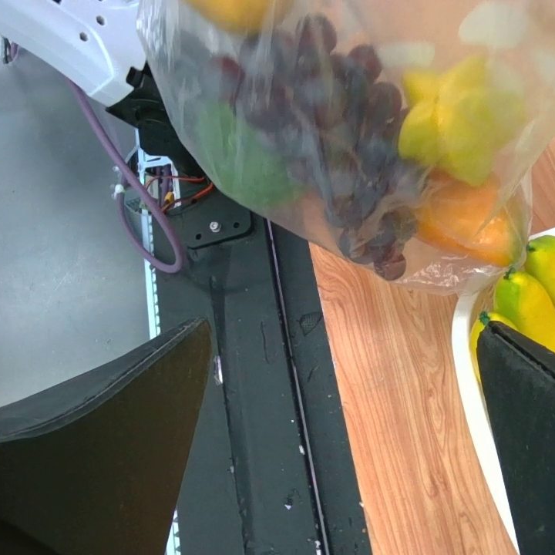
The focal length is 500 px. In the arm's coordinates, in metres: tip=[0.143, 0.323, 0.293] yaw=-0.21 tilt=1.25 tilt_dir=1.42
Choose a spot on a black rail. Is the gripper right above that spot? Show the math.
Black rail: at (255, 382)
Spot straight below the gripper: (404, 414)
Error right in the image ≈ -0.129 m
Error up in the image ≈ 0.029 m
Image right, in the arm's axes = (cos(yaw), sin(yaw)) = (cos(-0.21), sin(-0.21)) = (0.978, -0.208)
Image up, in the arm's axes = (-sin(yaw), cos(yaw)) = (0.208, 0.978)
Move = error right · image right + error up · image up = -0.129 · (0.978, -0.208) + 0.029 · (0.208, 0.978) = (-0.120, 0.055) m
Target = tip + move = (0.143, 0.323) + (-0.120, 0.055) = (0.023, 0.378) m
Length of the move = √((-0.120)² + 0.055²) = 0.132 m
Lined up (within 0.02 m)? 0.132 ≥ 0.02, so no
